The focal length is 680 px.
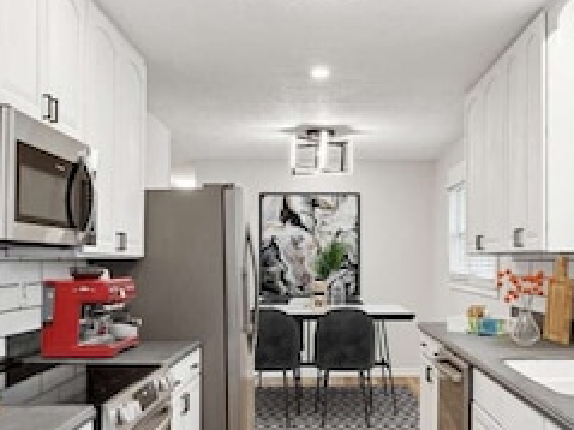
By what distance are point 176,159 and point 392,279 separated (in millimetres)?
2667

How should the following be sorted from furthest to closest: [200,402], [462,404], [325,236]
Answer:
[325,236] → [200,402] → [462,404]

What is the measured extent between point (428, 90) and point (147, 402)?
2926 millimetres

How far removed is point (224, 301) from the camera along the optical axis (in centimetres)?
368

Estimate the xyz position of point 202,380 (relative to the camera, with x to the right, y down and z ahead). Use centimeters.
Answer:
(-45, 91, 365)

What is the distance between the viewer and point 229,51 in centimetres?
371

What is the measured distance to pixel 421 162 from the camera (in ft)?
24.8

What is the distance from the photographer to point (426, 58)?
12.4ft

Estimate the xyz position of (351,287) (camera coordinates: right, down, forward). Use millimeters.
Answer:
(720, 811, 7370)

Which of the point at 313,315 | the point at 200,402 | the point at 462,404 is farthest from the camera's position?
the point at 313,315

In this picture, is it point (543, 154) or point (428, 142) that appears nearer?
point (543, 154)

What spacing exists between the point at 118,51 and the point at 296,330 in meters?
3.04

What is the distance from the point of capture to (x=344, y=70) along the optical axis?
404 centimetres

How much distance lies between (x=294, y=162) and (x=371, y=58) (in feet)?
6.46

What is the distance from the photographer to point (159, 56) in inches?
150

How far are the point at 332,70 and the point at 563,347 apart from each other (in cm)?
201

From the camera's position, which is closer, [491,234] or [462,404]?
[462,404]

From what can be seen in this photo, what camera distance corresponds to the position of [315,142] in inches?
221

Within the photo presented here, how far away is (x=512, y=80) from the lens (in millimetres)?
3434

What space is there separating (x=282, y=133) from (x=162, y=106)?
125cm

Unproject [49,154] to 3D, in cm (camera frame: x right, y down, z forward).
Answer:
(-81, -20, 235)

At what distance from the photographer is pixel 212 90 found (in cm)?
452
